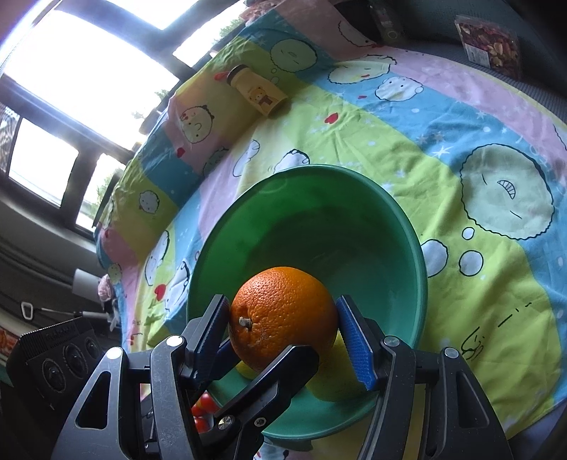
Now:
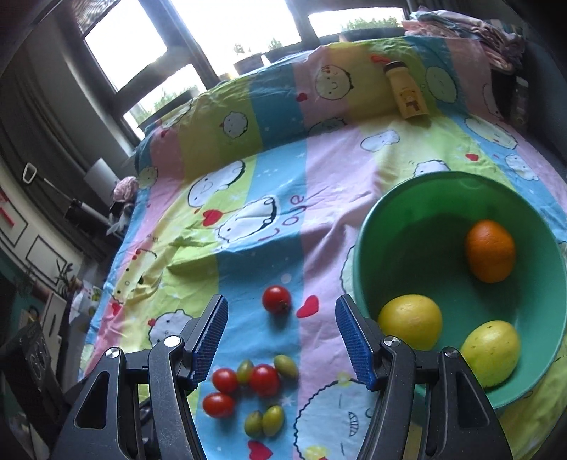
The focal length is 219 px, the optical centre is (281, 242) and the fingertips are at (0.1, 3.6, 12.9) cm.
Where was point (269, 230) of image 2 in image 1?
[185, 293]
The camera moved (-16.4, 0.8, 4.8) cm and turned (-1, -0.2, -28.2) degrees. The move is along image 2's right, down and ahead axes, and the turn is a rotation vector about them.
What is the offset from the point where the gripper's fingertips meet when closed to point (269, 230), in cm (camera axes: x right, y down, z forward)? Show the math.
In image 1: (185, 293)
Lens distortion: too large to triangulate
Estimated depth ≈ 28.7 cm
Right of the camera = (x − centre x) × depth ÷ focal length = (269 − 281) × 28.7 ÷ 219 = -1.6 cm
Down from the camera = (y − centre y) × depth ÷ focal length = (230 − 242) × 28.7 ÷ 219 = -1.6 cm
Offset = (right, down, depth) − fingertips = (-1.6, -1.6, 28.7) − (0.1, 3.6, 12.9) = (-1.7, -5.2, 15.8) cm
Would the fingertips close on that exact spot? no
